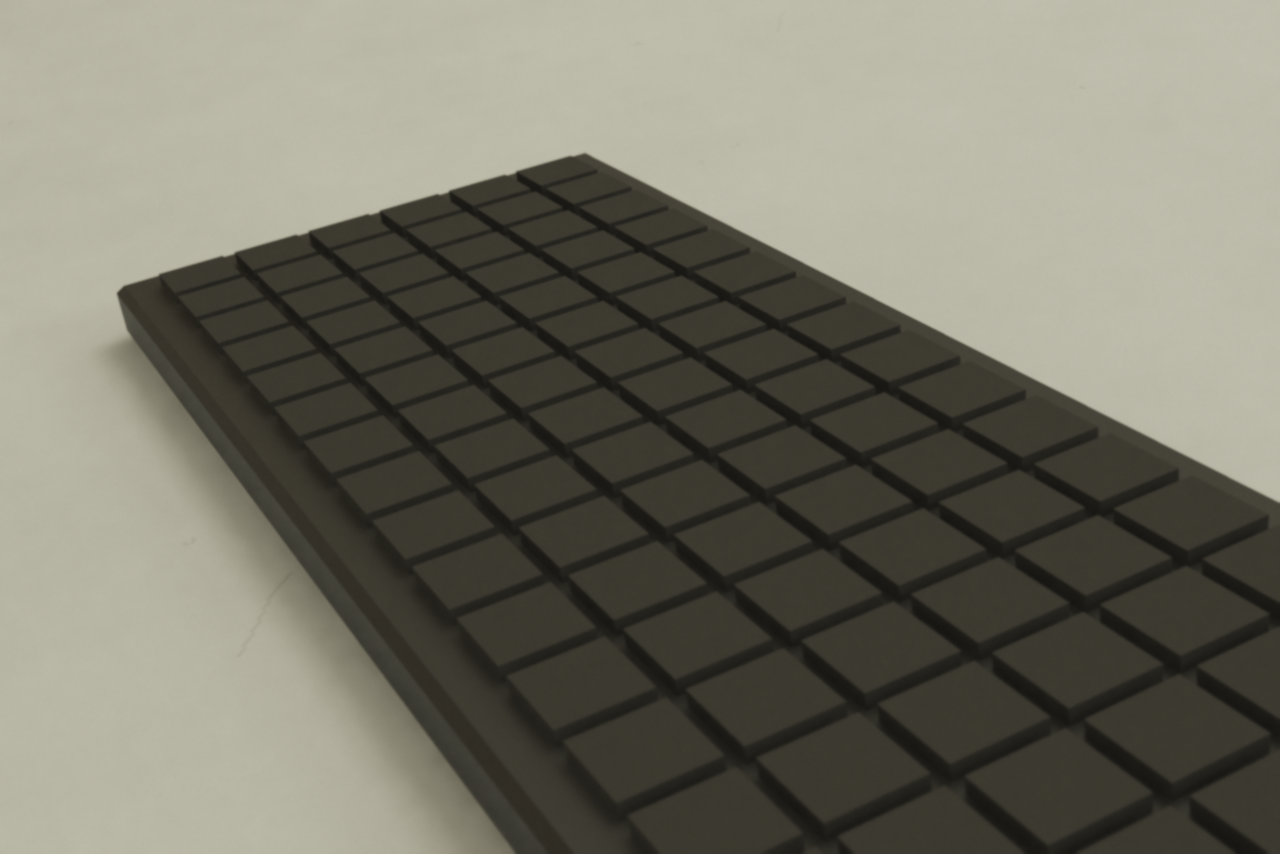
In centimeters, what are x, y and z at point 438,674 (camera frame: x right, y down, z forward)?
(-3.0, 3.7, 26.1)

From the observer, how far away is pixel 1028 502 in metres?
0.277

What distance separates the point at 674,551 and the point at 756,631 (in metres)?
0.032

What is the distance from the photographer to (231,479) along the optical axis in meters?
0.359

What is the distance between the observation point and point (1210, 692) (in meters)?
0.233

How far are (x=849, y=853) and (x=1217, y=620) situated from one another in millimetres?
67

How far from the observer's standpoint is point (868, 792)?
0.220 metres

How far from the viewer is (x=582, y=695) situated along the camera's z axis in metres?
0.246

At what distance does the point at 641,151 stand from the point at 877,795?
12.67 inches

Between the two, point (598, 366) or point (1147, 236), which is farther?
point (1147, 236)

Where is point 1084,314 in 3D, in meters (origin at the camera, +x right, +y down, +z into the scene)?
(0.095, -0.024, 0.376)

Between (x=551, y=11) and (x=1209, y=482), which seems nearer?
(x=1209, y=482)

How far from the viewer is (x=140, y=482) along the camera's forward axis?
36.3cm

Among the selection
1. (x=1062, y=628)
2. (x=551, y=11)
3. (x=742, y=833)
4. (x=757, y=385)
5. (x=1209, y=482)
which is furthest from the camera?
(x=551, y=11)

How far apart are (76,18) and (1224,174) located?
21.37 inches

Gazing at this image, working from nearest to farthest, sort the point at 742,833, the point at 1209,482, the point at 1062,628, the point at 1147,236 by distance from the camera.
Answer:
the point at 742,833 < the point at 1062,628 < the point at 1209,482 < the point at 1147,236

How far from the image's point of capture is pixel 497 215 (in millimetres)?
429

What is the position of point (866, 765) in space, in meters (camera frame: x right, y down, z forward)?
(0.029, 0.043, 0.225)

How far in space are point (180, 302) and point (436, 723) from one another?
0.595ft

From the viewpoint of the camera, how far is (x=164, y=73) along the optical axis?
0.674 metres

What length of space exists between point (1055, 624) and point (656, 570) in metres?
0.062

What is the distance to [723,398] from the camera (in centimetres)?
32.4
